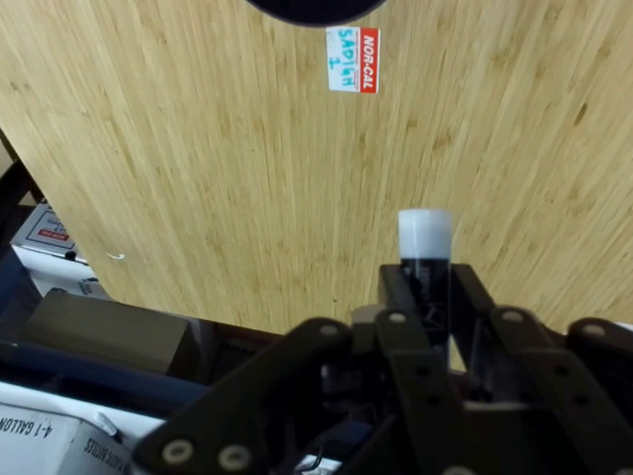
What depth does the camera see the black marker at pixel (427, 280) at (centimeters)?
16.0
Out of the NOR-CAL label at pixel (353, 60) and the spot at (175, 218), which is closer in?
NOR-CAL label at pixel (353, 60)
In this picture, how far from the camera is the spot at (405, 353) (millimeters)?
103
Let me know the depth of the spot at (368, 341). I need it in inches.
4.9
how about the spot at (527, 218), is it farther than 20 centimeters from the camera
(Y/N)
Y.
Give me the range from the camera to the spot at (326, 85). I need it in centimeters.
36.9
